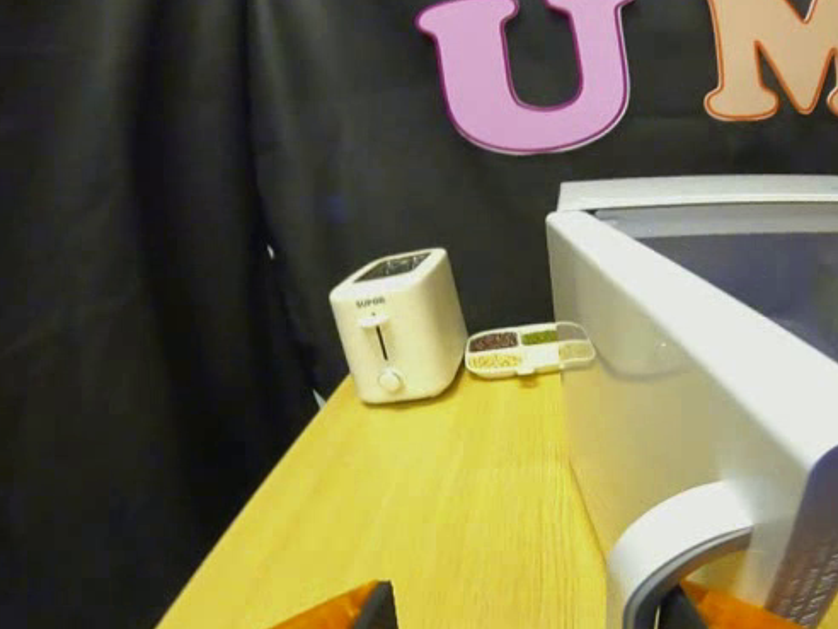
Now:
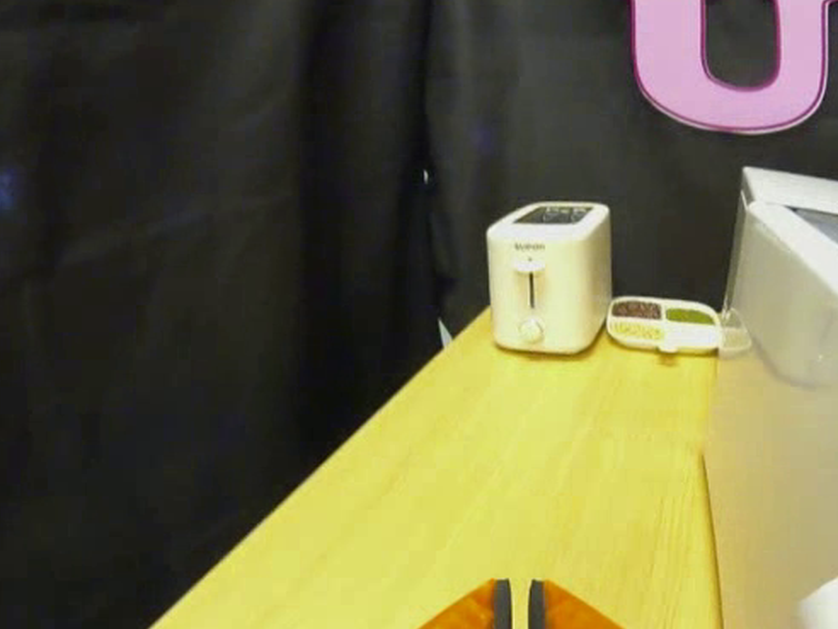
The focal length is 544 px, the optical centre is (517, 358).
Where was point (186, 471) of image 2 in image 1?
[103, 571]
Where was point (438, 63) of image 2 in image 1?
[261, 138]
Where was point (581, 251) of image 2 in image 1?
[421, 296]
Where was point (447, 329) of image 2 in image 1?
[320, 397]
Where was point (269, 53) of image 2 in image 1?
[100, 153]
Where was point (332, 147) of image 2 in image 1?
[173, 236]
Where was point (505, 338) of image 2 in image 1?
[368, 393]
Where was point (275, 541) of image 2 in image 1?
[187, 619]
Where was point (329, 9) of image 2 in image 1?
[150, 101]
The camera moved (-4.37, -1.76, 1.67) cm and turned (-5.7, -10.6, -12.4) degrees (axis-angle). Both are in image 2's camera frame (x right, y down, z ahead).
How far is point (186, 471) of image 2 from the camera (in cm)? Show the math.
In image 1: (103, 571)
Lens distortion: too large to triangulate
Depth ≈ 49.9 cm
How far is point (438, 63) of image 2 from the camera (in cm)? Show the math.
In image 1: (261, 138)
Lens distortion: too large to triangulate
Depth ≈ 68.9 cm
